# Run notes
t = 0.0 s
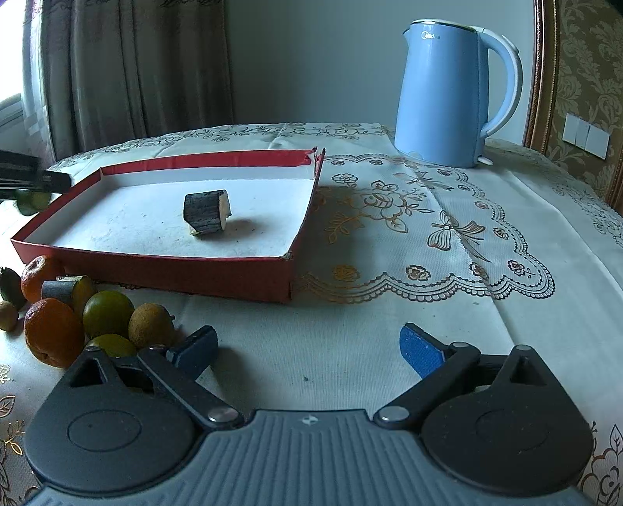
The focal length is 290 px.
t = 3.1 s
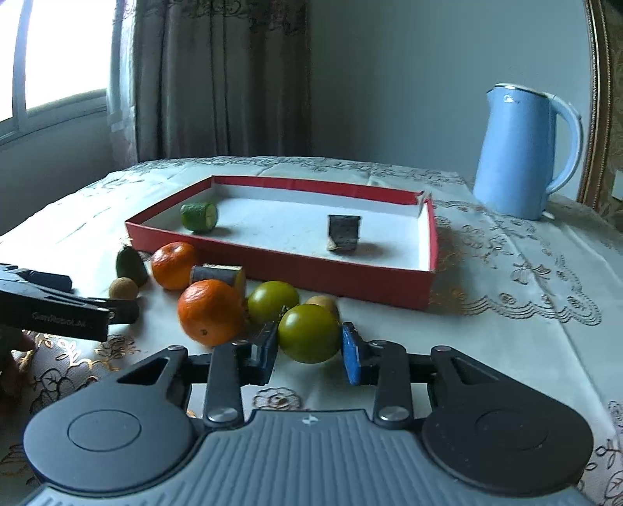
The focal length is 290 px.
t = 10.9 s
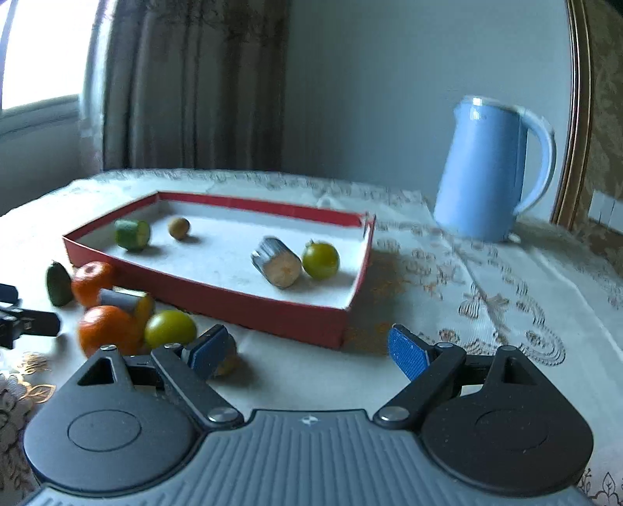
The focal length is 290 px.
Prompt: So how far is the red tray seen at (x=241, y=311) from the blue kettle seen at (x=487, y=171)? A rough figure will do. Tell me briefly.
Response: Best guess: 41 cm.

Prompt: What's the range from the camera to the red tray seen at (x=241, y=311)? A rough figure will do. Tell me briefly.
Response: Close to 20 cm.

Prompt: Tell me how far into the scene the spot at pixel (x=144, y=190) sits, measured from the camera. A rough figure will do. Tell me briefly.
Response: 51 cm or so.

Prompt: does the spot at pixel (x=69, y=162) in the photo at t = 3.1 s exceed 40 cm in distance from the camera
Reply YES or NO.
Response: YES

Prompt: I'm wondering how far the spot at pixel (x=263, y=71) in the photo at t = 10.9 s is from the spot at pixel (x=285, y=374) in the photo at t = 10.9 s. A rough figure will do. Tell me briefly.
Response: About 138 cm apart.

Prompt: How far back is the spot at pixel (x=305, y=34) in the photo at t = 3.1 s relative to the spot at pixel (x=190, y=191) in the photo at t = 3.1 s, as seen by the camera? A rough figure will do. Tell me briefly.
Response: Roughly 73 cm farther from the camera.

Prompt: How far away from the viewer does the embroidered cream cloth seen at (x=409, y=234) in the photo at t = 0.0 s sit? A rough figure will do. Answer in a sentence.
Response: It's about 24 cm away.

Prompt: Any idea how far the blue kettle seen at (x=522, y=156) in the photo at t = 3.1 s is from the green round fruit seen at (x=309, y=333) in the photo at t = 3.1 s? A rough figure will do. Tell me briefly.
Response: approx 48 cm

